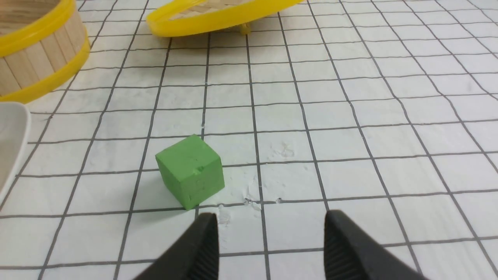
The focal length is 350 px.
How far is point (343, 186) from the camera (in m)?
0.270
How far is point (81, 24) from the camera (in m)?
0.406
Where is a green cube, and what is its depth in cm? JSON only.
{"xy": [190, 171], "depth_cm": 23.8}
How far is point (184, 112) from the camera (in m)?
0.340
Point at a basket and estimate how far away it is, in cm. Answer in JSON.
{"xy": [38, 58], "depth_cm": 34.6}
